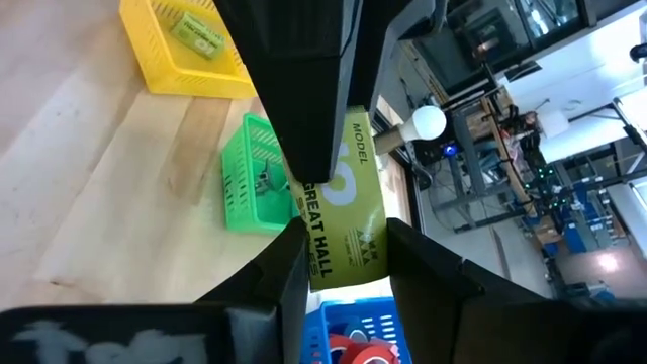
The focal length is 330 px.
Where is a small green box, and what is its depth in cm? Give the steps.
Location: (189, 30)
Opposite edges: (191, 47), (206, 26)
Apparent span = √((206 - 191)² + (47 - 26)²) = 26 px
Physical span ≈ 2.8 cm
Distance from the camera = focal length · physical span / apparent span = 330 · 2.8 / 26 = 35.5 cm
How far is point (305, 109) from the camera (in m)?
0.09
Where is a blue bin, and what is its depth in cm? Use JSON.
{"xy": [376, 311], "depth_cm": 41.4}
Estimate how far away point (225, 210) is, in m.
0.32
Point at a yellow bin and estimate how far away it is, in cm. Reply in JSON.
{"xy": [180, 74], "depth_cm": 28.6}
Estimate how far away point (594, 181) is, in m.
3.71
